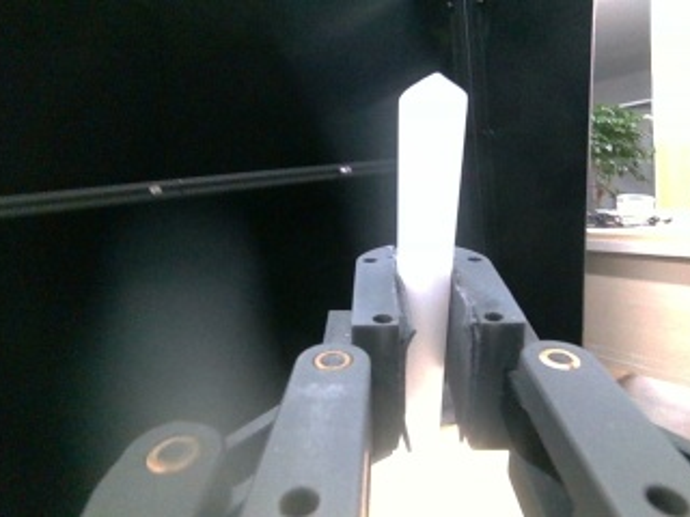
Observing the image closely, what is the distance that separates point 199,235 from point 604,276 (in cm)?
151.6

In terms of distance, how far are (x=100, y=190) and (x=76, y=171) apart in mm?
69

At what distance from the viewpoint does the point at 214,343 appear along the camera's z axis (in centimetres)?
146.8

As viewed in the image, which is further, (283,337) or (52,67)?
(283,337)

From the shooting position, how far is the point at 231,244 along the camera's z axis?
4.801 feet

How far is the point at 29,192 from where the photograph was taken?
116.9 cm

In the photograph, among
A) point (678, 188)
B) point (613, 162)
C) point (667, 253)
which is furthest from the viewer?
point (613, 162)

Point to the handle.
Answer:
(430, 216)

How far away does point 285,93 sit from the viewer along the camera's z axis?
1496 mm

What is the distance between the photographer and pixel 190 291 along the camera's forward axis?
141.3cm

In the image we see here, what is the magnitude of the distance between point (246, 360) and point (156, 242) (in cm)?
46.8

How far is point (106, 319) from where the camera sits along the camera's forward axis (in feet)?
4.266

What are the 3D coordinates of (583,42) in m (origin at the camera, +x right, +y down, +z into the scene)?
(0.751, -0.683, 1.416)

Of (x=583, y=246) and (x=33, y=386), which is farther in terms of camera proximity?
(x=583, y=246)

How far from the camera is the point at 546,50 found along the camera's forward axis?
1.525 m

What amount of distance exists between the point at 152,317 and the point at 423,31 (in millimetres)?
1388

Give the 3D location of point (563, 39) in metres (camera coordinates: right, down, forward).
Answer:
(0.712, -0.712, 1.467)

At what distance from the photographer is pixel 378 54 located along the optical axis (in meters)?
1.662
